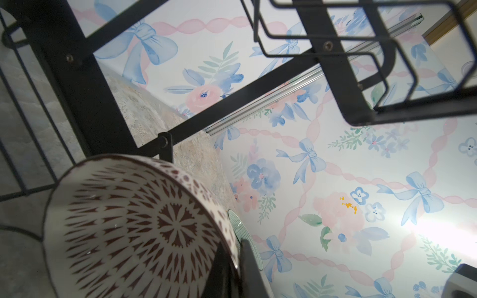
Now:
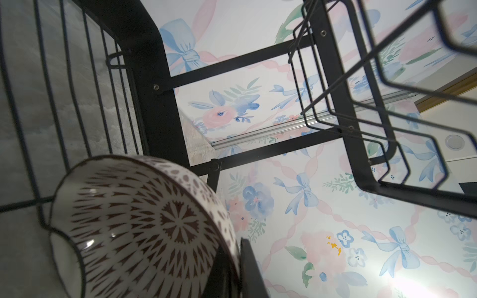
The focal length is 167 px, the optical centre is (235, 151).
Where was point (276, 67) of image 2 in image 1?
[248, 25]
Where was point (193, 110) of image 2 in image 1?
[173, 96]
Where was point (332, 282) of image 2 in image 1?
[352, 241]
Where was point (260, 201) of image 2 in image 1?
[266, 177]
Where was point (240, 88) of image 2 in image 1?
[216, 60]
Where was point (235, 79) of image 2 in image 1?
[205, 49]
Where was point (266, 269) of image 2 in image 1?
[283, 241]
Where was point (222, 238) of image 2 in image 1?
on the gripper
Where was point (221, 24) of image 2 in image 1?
out of view
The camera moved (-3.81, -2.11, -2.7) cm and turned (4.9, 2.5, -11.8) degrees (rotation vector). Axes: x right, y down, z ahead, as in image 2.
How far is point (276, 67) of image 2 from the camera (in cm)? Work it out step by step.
Match in image 1: (248, 25)
Lens distortion: small, but non-square pixels can throw off triangulation
Estimated depth: about 40.1 cm
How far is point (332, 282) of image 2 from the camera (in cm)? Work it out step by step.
Match in image 1: (352, 241)
Lens distortion: small, but non-square pixels can throw off triangulation
Estimated depth: about 62.9 cm
